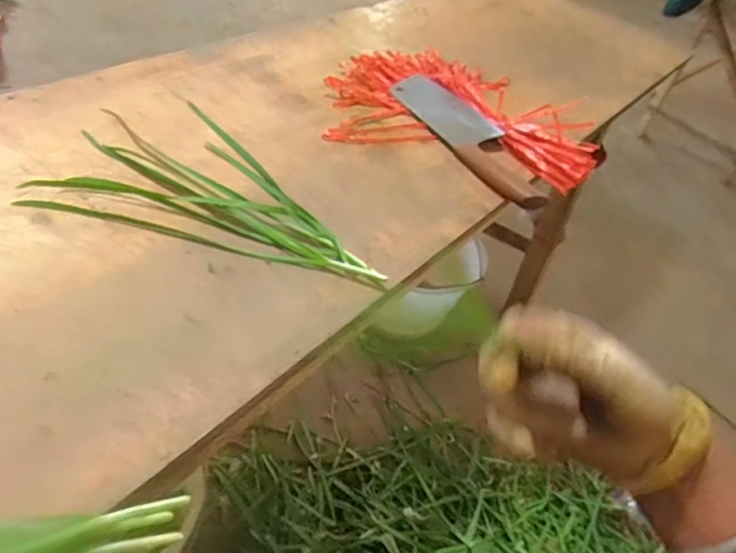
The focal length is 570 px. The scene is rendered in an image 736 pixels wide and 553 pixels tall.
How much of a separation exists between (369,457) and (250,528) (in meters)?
0.250

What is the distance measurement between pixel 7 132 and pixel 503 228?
104.7 centimetres

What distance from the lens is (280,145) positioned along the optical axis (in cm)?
62.4

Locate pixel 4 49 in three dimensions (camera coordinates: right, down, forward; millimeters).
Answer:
(-1324, -827, 2084)

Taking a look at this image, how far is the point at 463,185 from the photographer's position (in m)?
0.634

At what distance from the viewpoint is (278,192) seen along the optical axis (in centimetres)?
54.8

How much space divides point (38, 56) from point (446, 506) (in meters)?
2.158

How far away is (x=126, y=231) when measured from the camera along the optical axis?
484 millimetres

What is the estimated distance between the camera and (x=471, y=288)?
119.4cm

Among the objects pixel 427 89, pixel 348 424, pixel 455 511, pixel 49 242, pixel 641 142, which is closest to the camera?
pixel 49 242

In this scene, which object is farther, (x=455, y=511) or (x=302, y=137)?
(x=455, y=511)

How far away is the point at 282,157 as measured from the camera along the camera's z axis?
607 millimetres

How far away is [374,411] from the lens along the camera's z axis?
1148 millimetres

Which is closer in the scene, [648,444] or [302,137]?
[648,444]

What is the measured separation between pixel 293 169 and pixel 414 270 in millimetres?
179

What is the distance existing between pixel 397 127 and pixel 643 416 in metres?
0.486

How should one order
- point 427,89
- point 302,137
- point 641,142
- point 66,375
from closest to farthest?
point 66,375 < point 302,137 < point 427,89 < point 641,142

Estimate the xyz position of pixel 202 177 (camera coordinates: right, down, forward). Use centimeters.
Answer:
(-15.9, -9.5, 54.9)

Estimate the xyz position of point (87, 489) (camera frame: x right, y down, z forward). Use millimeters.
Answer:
(-158, 120, 323)

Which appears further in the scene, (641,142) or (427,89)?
(641,142)

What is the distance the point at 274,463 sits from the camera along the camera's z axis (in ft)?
3.329

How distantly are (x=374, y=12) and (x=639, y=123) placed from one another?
1808 millimetres

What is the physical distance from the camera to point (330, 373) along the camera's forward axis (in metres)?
1.171
